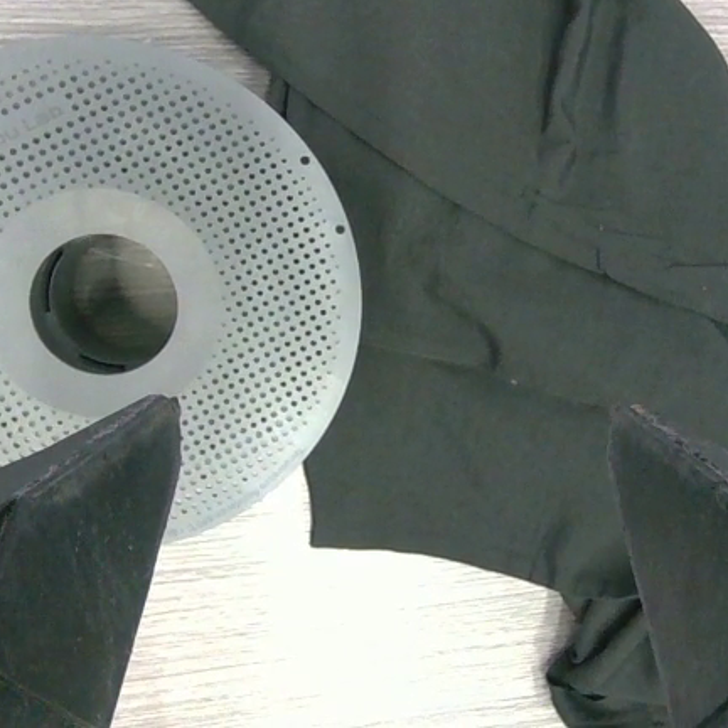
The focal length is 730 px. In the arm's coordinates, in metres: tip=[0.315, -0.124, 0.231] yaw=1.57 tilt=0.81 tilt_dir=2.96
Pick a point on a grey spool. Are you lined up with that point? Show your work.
Grey spool: pixel (80, 137)
Where the gripper would land if it went straight down: (330, 342)
Gap right in the picture ~ -0.091 m
Gap up in the picture ~ 0.079 m
Picture right, in the arm's axes = (cos(yaw), sin(yaw)) = (cos(1.57), sin(1.57)) = (0.001, 1.000)
Picture up, in the arm's axes = (-sin(yaw), cos(yaw)) = (-1.000, 0.001)
Move = gap right * picture right + gap up * picture up = -0.091 * (0.001, 1.000) + 0.079 * (-1.000, 0.001) = (-0.079, -0.091) m
New position = tip + move = (0.315, -0.124) + (-0.079, -0.091) = (0.236, -0.215) m
Distance to move = sqrt((-0.079)**2 + (-0.091)**2) = 0.121 m
Lined up (within 0.02 m)? 0.121 >= 0.02, so no
